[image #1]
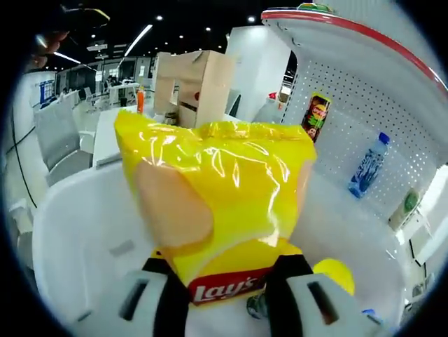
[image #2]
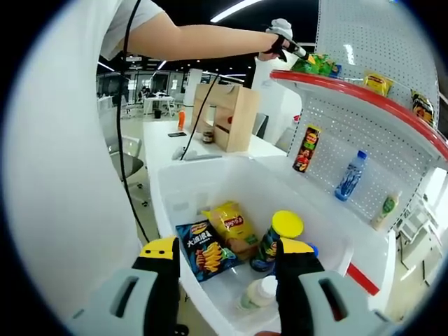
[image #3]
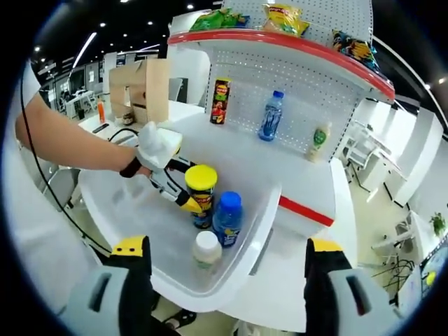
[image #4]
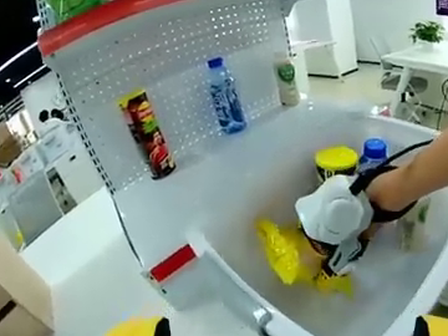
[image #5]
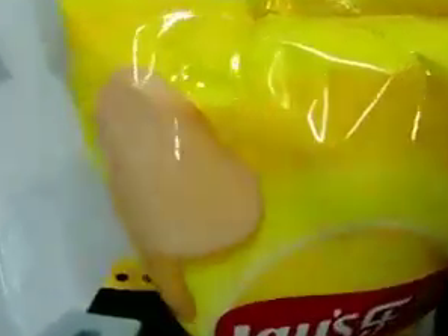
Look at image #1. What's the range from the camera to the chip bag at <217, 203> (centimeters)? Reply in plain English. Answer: The chip bag at <217, 203> is at a depth of 5.5 cm.
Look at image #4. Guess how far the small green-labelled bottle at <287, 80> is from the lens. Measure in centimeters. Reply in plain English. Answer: Along the camera's viewing axis, the small green-labelled bottle at <287, 80> is 74.1 cm out.
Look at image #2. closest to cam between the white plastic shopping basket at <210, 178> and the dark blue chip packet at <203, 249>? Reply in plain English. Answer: Of the white plastic shopping basket at <210, 178> and the dark blue chip packet at <203, 249>, the shallower in depth is the dark blue chip packet.
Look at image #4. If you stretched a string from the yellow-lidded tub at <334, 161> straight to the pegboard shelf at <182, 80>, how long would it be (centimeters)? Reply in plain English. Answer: The distance of the yellow-lidded tub at <334, 161> from the pegboard shelf at <182, 80> is about 48.2 cm.
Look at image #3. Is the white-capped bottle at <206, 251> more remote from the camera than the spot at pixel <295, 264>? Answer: No.
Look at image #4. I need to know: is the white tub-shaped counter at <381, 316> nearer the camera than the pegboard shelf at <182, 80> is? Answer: Yes.
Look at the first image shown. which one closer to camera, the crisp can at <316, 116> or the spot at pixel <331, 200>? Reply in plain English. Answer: Comparing the crisp can at <316, 116> with the spot at pixel <331, 200>, the nearer to the camera is the spot at pixel <331, 200>.
